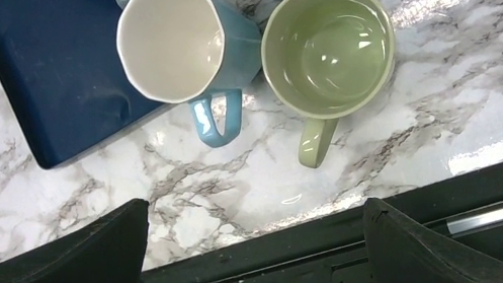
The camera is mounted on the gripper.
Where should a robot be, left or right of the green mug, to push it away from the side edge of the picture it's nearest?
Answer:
right
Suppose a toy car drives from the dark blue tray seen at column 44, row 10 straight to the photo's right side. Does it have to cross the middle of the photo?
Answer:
yes
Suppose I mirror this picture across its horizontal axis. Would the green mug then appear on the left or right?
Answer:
right
